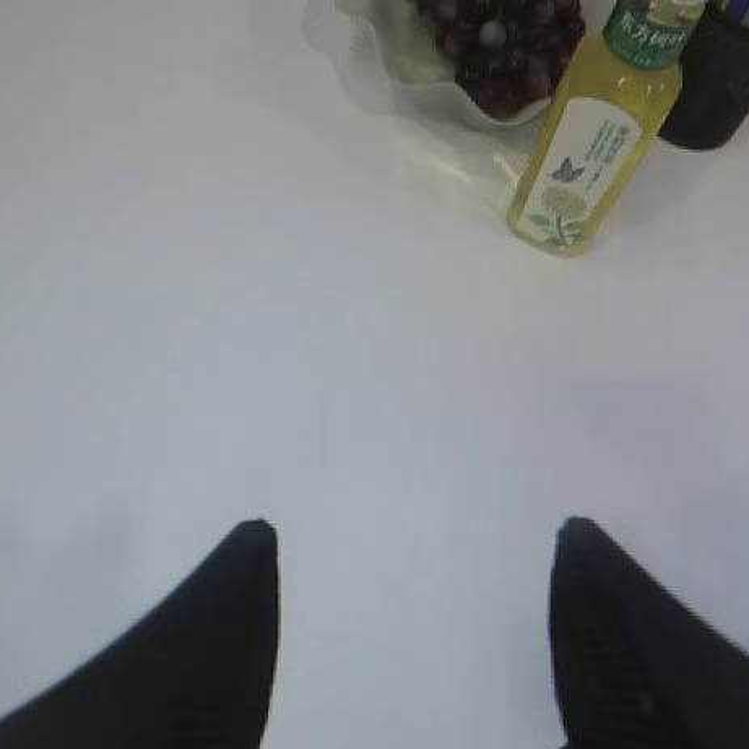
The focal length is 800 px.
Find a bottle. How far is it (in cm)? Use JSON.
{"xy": [616, 96], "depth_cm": 41.6}
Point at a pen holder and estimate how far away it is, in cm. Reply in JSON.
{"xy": [731, 60], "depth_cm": 52.9}
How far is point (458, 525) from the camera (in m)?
0.43
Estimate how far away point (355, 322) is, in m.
0.48
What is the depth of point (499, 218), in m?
0.53
